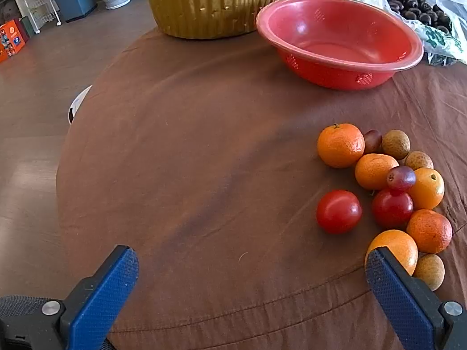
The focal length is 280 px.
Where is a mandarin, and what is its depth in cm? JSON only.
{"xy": [340, 146], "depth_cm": 20.7}
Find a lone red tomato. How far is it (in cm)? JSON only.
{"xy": [338, 211], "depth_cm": 18.0}
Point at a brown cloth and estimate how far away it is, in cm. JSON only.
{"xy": [216, 161], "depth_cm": 23.7}
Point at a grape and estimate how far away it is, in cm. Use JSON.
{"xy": [401, 178], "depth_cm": 17.3}
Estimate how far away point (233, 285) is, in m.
0.176
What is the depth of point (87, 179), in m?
0.236
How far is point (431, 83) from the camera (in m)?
0.295
